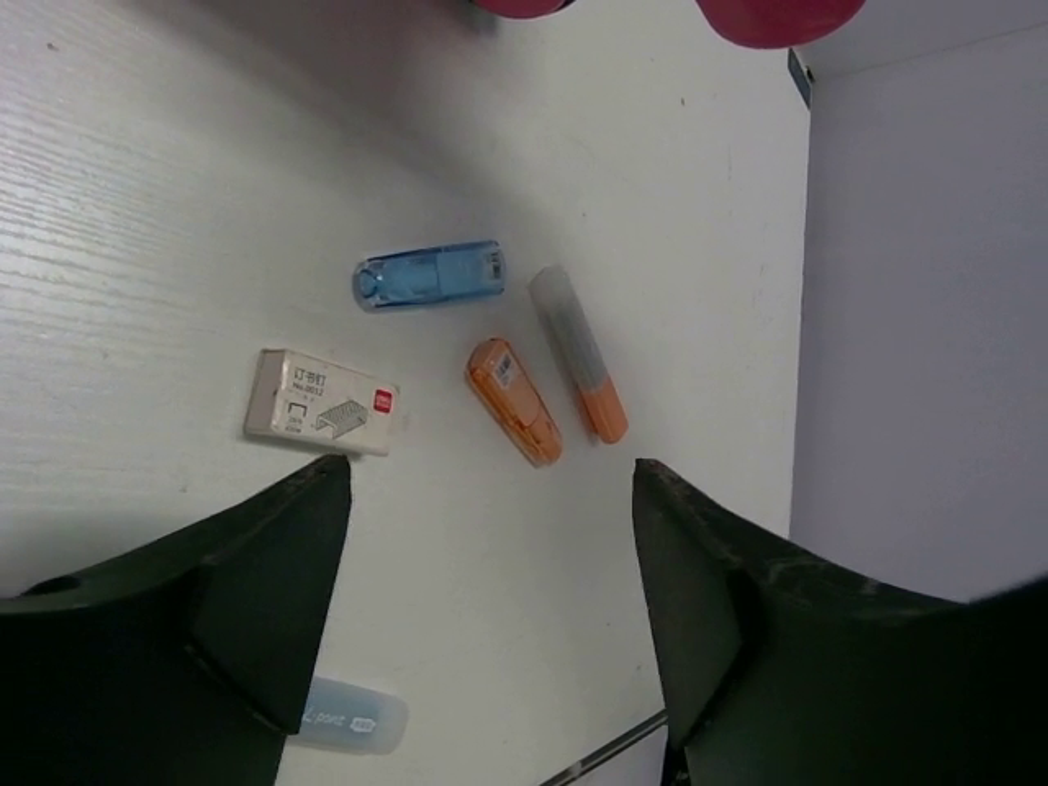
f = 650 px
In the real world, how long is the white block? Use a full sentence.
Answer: Tip to tip, the white block measures about 5.4 centimeters.
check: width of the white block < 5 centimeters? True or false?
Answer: true
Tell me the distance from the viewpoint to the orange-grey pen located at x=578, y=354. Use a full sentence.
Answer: Seen from the camera, the orange-grey pen located at x=578, y=354 lies at a depth of 37.1 centimeters.
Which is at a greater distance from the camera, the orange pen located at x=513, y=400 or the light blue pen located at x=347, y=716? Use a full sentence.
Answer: Ranking the orange pen located at x=513, y=400 and the light blue pen located at x=347, y=716 by depth, the farther comes out as the orange pen.
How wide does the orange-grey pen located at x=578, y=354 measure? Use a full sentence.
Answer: The width across the orange-grey pen located at x=578, y=354 works out to 2.3 centimeters.
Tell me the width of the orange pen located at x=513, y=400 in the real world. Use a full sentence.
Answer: Width-wise, the orange pen located at x=513, y=400 comes in at 2.7 centimeters.
